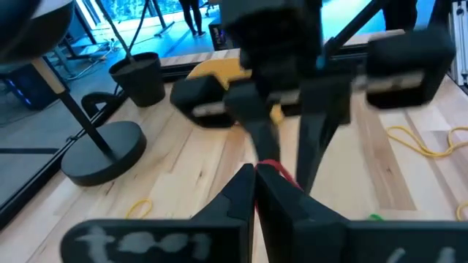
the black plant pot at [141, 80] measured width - 0.093 m.
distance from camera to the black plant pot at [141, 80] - 0.537 m.
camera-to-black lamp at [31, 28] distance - 0.272 m.
